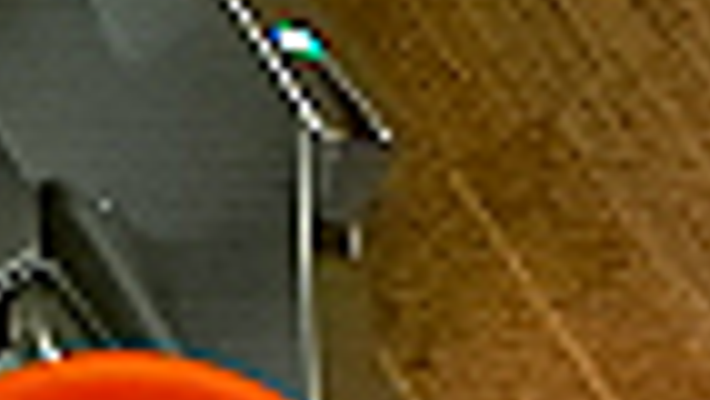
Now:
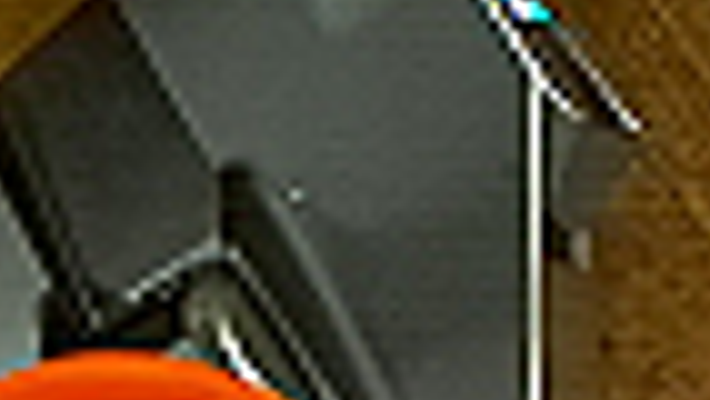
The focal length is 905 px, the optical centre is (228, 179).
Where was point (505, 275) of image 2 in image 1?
[280, 273]
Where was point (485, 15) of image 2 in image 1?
[256, 54]
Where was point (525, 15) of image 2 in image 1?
[294, 48]
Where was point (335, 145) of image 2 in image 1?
[135, 164]
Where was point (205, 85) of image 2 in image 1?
[17, 110]
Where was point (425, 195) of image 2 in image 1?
[213, 207]
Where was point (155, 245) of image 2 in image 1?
out of view
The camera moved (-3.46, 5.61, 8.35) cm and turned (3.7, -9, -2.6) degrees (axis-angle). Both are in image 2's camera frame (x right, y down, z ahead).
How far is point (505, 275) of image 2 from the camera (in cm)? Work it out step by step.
Match in image 1: (280, 273)
Lens distortion: small
With the camera's turn undone = (280, 273) rotated by (-3.7, 9, 2.6) degrees = (420, 341)
Shift in x = 420 - 505 = -85 px
Pixels from centre = 420 - 228 = 192 px
Depth = (focal length * move right - pixels from centre * move ahead) / shift = (905 * (-3.46) - 192 * 8.35) / (-85) = (-3131.3 - 1603.2) / (-85) = -4734.5 / (-85) = 55.7 cm
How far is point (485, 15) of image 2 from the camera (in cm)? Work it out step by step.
Match in image 1: (256, 54)
Lens distortion: small
With the camera's turn undone = (256, 54) rotated by (-3.7, 9, 2.6) degrees = (404, 116)
Shift in y = 116 - 15 = 101 px
Pixels from centre = 116 - 179 = -63 px
Depth = (focal length * move down - pixels from centre * move ahead) / shift = (905 * 5.61 - (-63) * 8.35) / 101 = (5077.05 - (-526.05)) / 101 = 5603.1 / 101 = 55.5 cm
